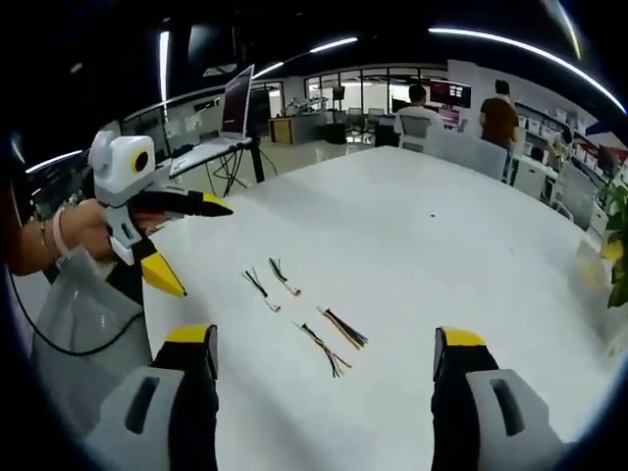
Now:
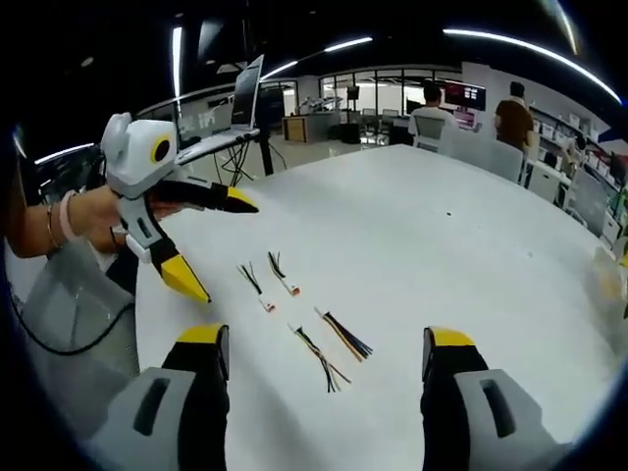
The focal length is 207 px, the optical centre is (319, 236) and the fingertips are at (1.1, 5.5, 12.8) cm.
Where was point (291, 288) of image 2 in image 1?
[294, 290]
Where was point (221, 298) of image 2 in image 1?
[228, 302]
